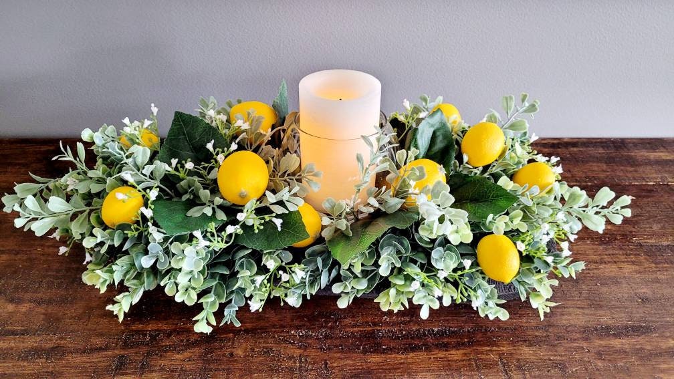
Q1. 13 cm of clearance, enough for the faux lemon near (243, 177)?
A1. Yep.

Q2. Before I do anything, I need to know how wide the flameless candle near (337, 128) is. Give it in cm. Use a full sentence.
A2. The true width of the flameless candle near (337, 128) is 7.4 cm.

